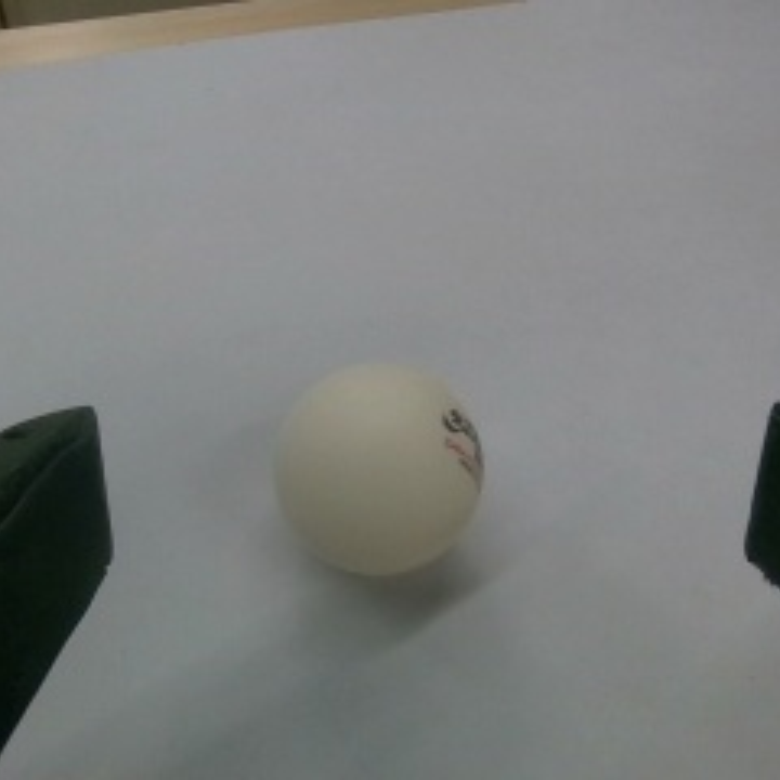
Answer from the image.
distance from camera to the small cream-white round ball near [378, 469]	0.119 meters
the white table sheet near [576, 209] distance from viewpoint	0.246 meters
the small cream-white round ball near [378, 469] width, estimated	0.037 meters
